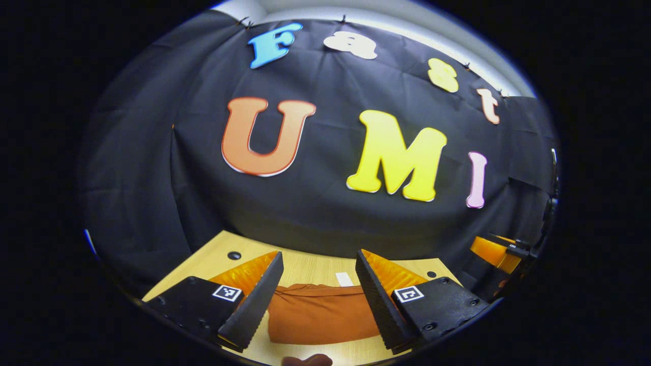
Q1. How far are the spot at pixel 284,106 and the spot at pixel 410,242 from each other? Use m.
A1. 0.769 metres

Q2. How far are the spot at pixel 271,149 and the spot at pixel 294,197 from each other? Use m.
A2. 0.201 metres

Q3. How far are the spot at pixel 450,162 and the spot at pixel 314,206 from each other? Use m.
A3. 0.570 metres

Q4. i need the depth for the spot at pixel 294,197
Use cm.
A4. 54.8 centimetres

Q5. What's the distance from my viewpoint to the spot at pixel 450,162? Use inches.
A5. 19.6 inches

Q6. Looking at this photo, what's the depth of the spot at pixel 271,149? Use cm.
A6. 51.2 centimetres

